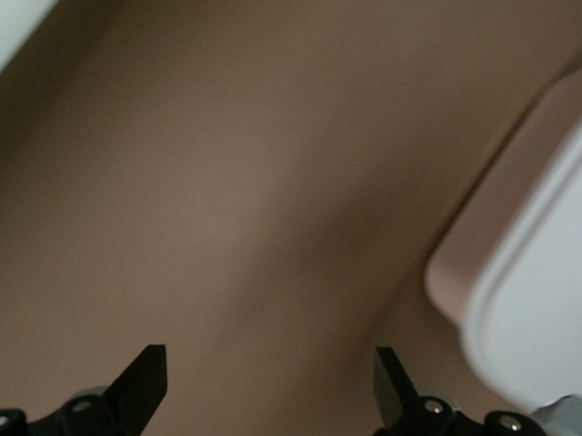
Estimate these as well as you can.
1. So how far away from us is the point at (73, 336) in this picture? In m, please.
0.372 m.
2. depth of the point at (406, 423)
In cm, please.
Around 9.6 cm.
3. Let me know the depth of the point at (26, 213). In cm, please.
Somewhere near 35.9 cm.
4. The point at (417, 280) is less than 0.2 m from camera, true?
No.
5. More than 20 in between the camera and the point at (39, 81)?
No.
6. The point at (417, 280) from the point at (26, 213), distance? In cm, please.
Estimated: 41.7 cm.
